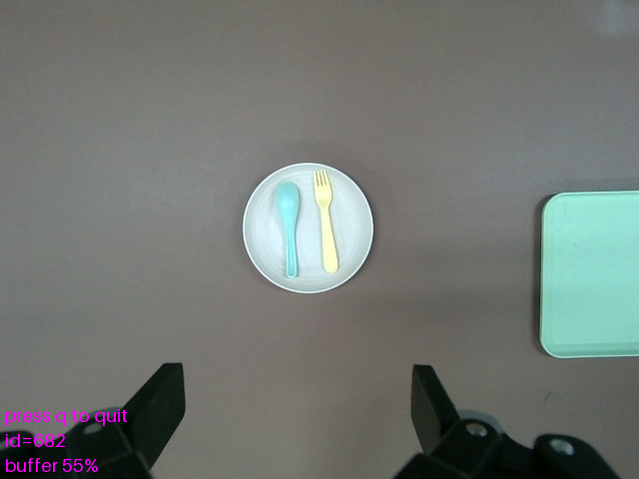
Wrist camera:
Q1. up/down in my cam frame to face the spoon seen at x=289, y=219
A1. For the jaws to point directly at the spoon seen at x=289, y=219, the camera frame direction is up.

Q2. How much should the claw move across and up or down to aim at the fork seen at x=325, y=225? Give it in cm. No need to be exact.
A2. The sideways and vertical offset from the gripper's axis to the fork seen at x=325, y=225 is 1 centimeter right and 5 centimeters up.

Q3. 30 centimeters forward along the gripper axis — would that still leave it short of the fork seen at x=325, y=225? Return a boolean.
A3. true

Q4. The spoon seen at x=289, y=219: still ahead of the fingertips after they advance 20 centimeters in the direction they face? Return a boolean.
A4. true

